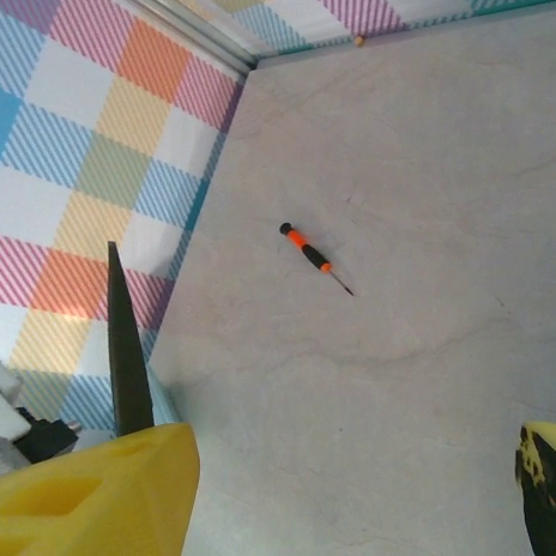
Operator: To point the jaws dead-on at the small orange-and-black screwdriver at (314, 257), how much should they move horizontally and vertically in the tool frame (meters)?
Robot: 0.039 meters left and 0.138 meters down
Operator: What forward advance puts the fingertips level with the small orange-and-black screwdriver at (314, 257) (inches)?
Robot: about 15.4 inches
